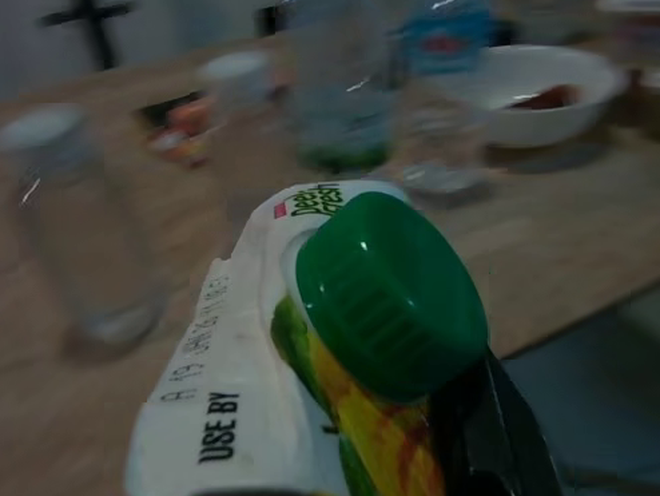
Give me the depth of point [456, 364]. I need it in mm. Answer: Approximately 65 mm
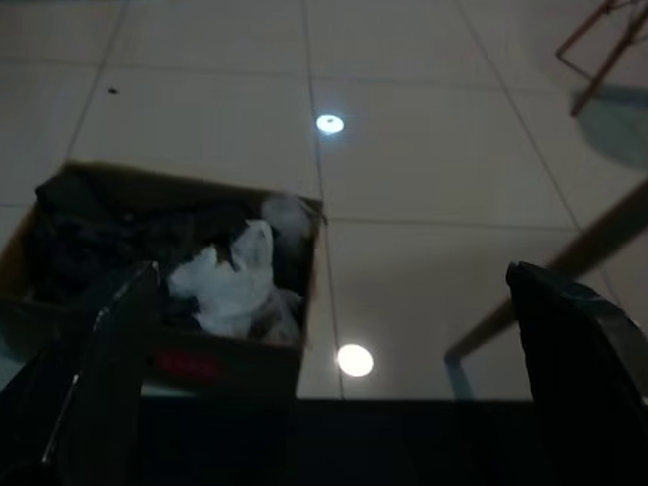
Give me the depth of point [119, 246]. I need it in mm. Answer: Approximately 828 mm
